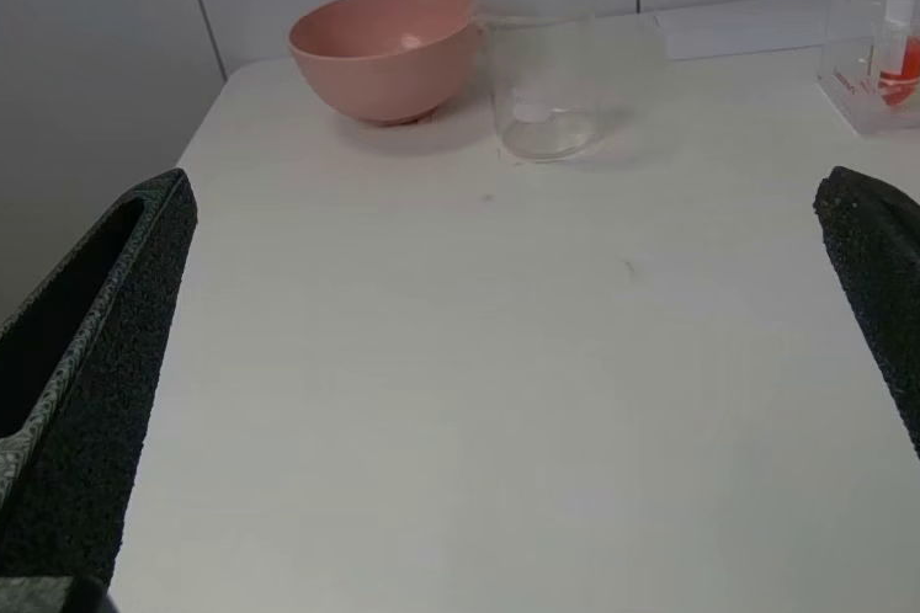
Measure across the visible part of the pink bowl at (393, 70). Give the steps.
Physical size ≈ 12.9 cm
Edge pixels: (299, 66), (477, 45)
Apparent size = sqrt((477 - 299)^2 + (66 - 45)^2) = 179 px
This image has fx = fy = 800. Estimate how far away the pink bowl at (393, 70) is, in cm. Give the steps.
Depth = focal length * physical size / apparent size = 800 * 12.9 / 179 = 57.7 cm
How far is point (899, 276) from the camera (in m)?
0.10
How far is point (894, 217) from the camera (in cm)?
10.6
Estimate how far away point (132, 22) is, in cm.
75.3
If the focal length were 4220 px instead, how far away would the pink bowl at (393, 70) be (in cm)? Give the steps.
Depth = focal length * physical size / apparent size = 4220 * 12.9 / 179 = 304.1 cm
